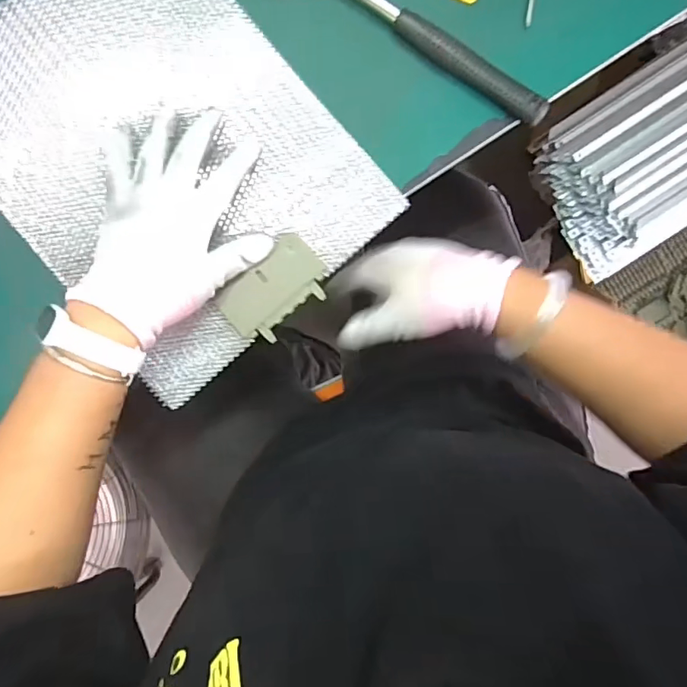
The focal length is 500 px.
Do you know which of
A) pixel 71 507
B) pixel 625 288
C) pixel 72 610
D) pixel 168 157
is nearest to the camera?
pixel 72 610

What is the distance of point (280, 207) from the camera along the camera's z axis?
0.389m

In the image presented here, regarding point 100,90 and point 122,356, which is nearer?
point 122,356

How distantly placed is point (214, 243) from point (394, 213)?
14.1cm

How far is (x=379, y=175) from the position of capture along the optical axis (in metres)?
0.389

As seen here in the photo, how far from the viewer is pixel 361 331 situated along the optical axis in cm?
43.6

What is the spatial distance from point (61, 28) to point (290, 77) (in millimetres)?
189

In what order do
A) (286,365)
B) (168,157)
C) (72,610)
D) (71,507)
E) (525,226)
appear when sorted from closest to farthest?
(72,610) < (71,507) < (168,157) < (286,365) < (525,226)

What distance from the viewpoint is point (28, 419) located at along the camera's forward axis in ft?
0.990

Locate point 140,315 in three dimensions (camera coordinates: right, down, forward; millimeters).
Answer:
(-139, -20, 333)

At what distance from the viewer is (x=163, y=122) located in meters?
0.358

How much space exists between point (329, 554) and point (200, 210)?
0.249 metres

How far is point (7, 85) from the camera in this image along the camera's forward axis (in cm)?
37.2

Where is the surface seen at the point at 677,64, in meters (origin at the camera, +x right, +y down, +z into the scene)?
(0.357, -0.301, 0.557)

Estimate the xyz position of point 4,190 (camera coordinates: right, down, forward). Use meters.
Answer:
(-0.270, -0.122, 0.372)

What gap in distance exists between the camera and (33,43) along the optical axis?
1.213 ft

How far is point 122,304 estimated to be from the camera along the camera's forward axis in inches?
13.06

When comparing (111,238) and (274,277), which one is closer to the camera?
(111,238)

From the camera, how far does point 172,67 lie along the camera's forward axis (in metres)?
0.380

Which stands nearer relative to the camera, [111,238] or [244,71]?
[111,238]

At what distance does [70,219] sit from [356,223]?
0.229m

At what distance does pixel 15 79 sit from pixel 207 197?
0.630ft
